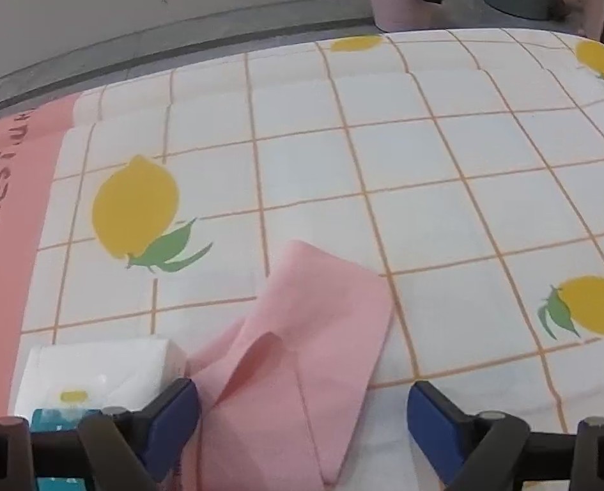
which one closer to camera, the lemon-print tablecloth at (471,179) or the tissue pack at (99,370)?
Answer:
The tissue pack.
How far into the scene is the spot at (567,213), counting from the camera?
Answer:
8in.
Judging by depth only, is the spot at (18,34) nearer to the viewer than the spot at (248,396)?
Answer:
No.
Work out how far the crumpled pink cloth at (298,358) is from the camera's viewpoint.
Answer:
6in.
